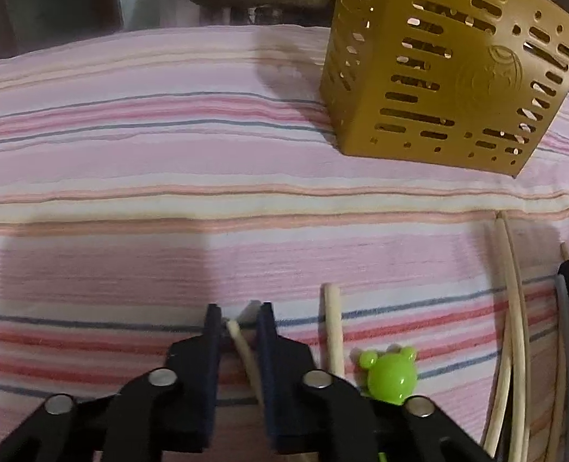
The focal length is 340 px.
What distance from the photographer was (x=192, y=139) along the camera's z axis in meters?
0.173

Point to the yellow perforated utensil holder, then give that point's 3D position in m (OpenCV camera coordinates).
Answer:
(445, 66), at (0.085, -0.082, 0.142)

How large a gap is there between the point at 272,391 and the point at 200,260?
0.231ft

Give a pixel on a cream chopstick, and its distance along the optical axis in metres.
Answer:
[243,349], 0.116 metres

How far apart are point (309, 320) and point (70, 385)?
9.4 centimetres

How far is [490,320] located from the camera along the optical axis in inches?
5.34

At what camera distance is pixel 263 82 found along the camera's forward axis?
0.709 feet

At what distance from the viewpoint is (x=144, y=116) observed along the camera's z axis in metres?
0.179

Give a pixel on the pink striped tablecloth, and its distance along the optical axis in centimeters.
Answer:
(76, 191), 14.2 centimeters

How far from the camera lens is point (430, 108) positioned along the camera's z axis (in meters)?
0.165

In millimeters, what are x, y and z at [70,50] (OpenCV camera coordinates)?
(-188, -168, 227)

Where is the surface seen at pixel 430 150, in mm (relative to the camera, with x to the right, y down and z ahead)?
(90, -48, 189)

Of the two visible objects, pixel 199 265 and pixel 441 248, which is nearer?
pixel 199 265

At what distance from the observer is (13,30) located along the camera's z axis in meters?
0.910

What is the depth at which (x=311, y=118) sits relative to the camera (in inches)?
7.92

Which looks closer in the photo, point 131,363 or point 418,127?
point 131,363

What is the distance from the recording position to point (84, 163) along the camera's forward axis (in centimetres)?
15.3

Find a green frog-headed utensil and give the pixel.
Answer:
[388,372]

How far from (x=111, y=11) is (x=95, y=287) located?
4.797ft

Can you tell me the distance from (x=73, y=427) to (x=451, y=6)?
0.202m

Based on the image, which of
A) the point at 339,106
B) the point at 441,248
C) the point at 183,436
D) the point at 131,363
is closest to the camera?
the point at 183,436
